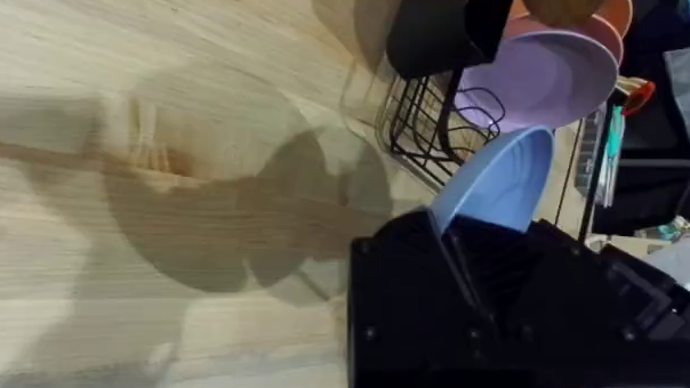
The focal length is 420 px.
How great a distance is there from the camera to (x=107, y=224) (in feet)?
0.924

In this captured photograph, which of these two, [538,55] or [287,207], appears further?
[538,55]

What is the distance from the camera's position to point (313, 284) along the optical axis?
0.404 m

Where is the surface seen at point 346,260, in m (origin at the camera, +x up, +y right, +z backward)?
(-0.069, 0.002, -0.432)

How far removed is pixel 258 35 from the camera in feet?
1.158

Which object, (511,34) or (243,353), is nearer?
(243,353)

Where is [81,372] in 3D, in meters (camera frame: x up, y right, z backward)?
(-0.119, -0.175, -0.275)

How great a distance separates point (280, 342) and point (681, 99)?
88.32 inches

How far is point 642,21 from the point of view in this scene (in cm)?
164.6

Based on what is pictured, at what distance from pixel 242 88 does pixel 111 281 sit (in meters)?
0.176

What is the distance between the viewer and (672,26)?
5.188 feet

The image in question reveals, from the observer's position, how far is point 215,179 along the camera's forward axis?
331 mm

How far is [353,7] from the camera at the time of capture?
0.424 meters

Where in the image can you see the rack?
(430, 121)

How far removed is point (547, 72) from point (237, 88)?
0.365 meters

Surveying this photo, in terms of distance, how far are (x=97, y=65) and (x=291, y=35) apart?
16.5 centimetres

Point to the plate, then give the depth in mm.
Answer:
(499, 180), 227 mm

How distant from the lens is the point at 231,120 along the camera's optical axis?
33.9 cm

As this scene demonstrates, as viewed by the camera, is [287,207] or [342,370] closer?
[287,207]
